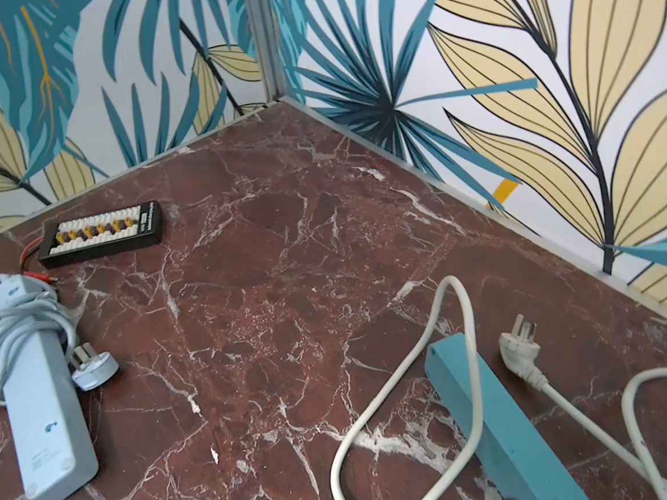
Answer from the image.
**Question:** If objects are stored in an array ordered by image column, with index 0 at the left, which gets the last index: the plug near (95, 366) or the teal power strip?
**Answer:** the teal power strip

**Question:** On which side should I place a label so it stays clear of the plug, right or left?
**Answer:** right

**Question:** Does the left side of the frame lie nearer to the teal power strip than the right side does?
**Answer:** no

